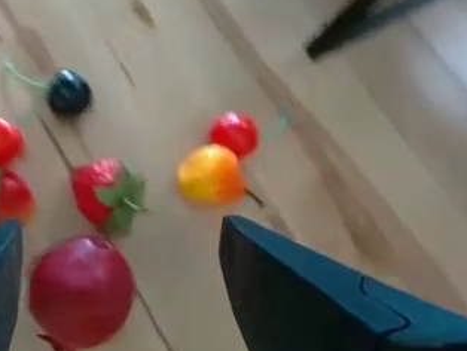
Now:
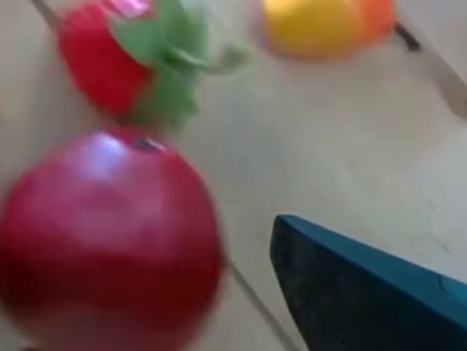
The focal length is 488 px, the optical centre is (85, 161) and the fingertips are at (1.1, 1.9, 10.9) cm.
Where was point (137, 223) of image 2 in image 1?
[95, 279]
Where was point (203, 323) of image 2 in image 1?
[121, 325]
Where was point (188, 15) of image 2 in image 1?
[131, 185]
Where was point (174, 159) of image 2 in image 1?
[114, 252]
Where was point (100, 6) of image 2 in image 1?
[91, 175]
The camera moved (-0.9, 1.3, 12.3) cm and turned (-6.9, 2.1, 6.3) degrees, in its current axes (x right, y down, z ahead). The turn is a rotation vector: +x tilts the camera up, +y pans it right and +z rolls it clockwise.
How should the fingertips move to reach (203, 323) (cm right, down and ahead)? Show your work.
Match in image 1: (121, 325)
Lens distortion: small
Without the rotation = (121, 325) rotated by (6.9, -2.1, -6.3) degrees = (116, 258)
Disparity in x = 116 - 203 = -87 px
Pixels from centre = 116 - 85 = 31 px
Depth = (focal length · move right - pixels from centre · move ahead) / disparity = (488 · (-0.9) - 31 · 12.3) / (-87) = (-439.2 - 381.3) / (-87) = -820.5 / (-87) = 9.4 cm
Right of the camera = (x - centre x) · depth / focal length = (203 - 85) · 9.4 / 488 = 2.3 cm
Down from the camera = (y - centre y) · depth / focal length = (323 - 161) · 9.4 / 488 = 3.1 cm
From the fingertips = (right, down, depth) - fingertips = (2.3, 3.1, 9.4) - (1.1, 1.9, 10.9) = (1.2, 1.2, -1.5) cm
Between the fingers? yes
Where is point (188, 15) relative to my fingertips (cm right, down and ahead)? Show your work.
Match in image 1: (131, 185)
Lens distortion: small
Without the rotation = (131, 185) rotated by (6.9, -2.1, -6.3) degrees = (112, 122)
Disparity in y = 122 - 15 = 107 px
Pixels from centre = 122 - 161 = -39 px
Depth = (focal length · move down - pixels from centre · move ahead) / disparity = (488 · 1.3 - (-39) · 12.3) / 107 = (634.4 - (-479.7)) / 107 = 1114.1 / 107 = 10.4 cm
Right of the camera = (x - centre x) · depth / focal length = (188 - 85) · 10.4 / 488 = 2.2 cm
Down from the camera = (y - centre y) · depth / focal length = (15 - 161) · 10.4 / 488 = -3.1 cm
From the fingertips = (right, down, depth) - fingertips = (2.2, -3.1, 10.4) - (1.1, 1.9, 10.9) = (1.1, -5.0, -0.5) cm
Between the fingers? no
